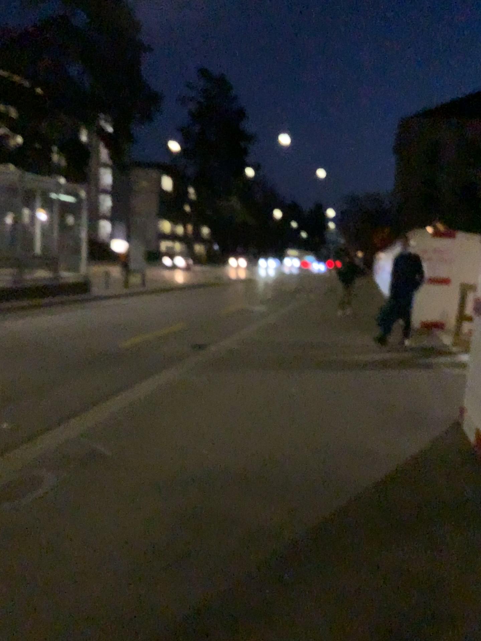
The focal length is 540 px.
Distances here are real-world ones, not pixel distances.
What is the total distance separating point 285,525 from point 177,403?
2.37 metres

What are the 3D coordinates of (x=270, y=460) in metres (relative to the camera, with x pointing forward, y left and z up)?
(3.61, -0.21, -0.99)

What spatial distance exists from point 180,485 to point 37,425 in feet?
5.35

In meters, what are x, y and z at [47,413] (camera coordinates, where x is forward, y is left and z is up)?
(4.56, 1.62, -0.84)

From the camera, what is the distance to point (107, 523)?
104 inches

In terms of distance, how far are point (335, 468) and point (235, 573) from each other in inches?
55.7

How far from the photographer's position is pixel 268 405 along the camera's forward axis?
498 centimetres

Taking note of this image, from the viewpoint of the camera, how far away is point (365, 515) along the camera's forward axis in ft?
9.45

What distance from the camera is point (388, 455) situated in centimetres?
381

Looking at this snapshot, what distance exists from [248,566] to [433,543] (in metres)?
0.95

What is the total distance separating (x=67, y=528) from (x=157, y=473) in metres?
0.78

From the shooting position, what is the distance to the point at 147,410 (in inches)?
183

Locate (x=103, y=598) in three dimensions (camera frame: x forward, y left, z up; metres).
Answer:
(2.08, 0.53, -1.10)

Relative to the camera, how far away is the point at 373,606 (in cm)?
212

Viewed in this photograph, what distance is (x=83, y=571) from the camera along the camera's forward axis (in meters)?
2.25

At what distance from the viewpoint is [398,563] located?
95.4 inches

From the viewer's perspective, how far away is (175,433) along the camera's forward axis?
407 cm
